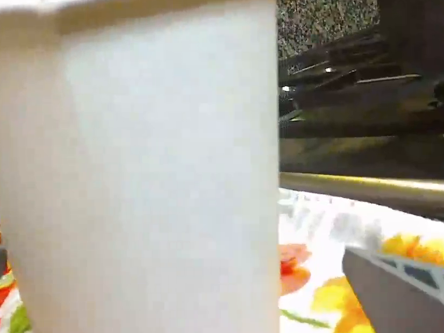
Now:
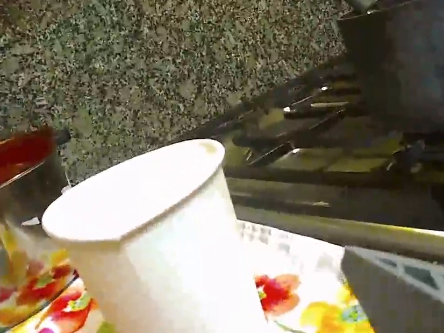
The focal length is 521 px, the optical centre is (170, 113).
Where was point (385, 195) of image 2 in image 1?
[429, 142]
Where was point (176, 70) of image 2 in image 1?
hidden
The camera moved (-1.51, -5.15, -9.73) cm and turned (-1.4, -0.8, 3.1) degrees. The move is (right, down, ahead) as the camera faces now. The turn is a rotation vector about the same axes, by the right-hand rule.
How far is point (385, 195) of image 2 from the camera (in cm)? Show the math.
Match in image 1: (429, 142)
Lens distortion: too large to triangulate
Estimated depth ≈ 34.6 cm
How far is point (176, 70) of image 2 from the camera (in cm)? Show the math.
Match in image 1: hidden, so can't triangulate
Estimated depth ≈ 78.3 cm
